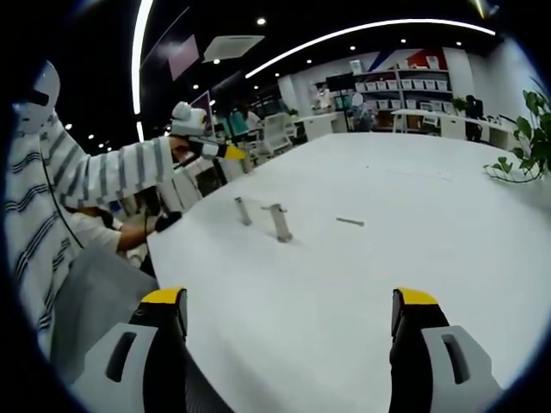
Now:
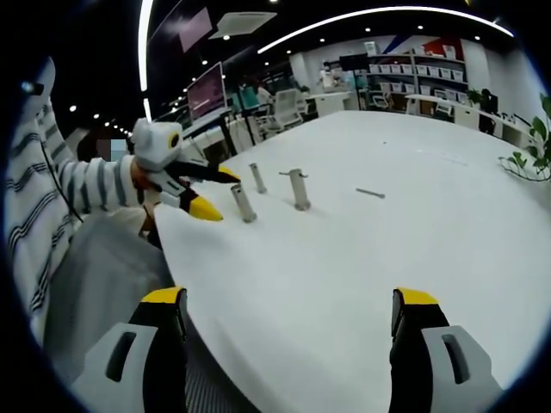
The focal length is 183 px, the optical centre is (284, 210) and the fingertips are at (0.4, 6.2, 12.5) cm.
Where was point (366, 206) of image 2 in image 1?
[348, 234]
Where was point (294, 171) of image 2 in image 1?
[275, 206]
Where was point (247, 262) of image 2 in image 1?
[233, 292]
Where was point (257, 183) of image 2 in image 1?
[243, 215]
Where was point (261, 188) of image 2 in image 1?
[246, 219]
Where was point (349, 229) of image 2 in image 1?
[328, 259]
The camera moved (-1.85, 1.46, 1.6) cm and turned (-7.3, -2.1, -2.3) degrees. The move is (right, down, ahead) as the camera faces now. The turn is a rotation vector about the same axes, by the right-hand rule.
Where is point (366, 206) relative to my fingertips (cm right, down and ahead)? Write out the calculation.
Same point in image 1: (348, 234)
Lens distortion: too large to triangulate
Depth ≈ 26.2 cm
Right of the camera ≈ 12.8 cm
Down from the camera ≈ -0.7 cm
Offset = (right, down, depth) − fingertips = (12.8, -0.7, 26.2) − (0.4, 6.2, 12.5) = (12.4, -6.9, 13.7) cm
Is that point where the fingertips would close? no
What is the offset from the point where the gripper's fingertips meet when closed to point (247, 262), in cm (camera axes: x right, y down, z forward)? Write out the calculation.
Same point in image 1: (233, 292)
Lens distortion: small
Corrected for the turn = (233, 292) rotated by (7.3, 2.1, 2.3) degrees = (240, 263)
Shift in x = 240 − 247 = -7 px, too small to triangulate
Depth ≈ 23.3 cm
Right of the camera ≈ -4.9 cm
Down from the camera ≈ 7.0 cm
Offset = (right, down, depth) − fingertips = (-4.9, 7.0, 23.3) − (0.4, 6.2, 12.5) = (-5.3, 0.8, 10.8) cm
Is that point where the fingertips would close? no
